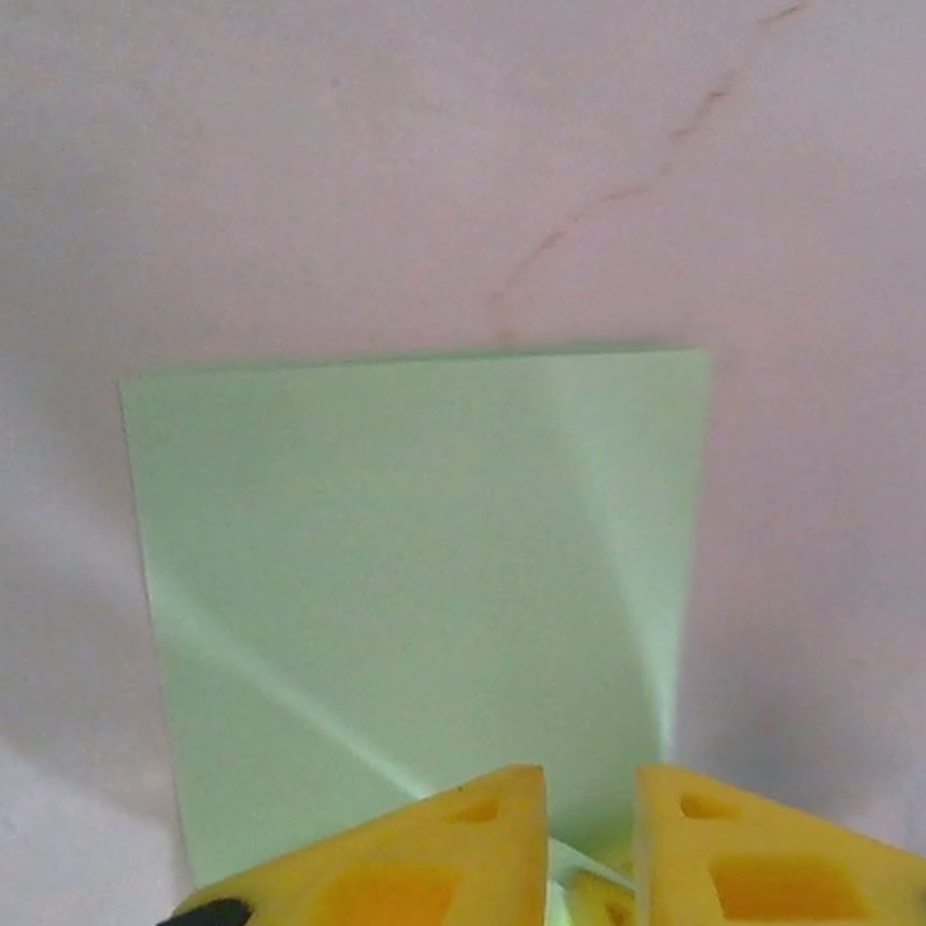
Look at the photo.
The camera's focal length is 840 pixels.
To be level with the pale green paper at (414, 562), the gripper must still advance 2.2 in.
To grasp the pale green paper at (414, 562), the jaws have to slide left.
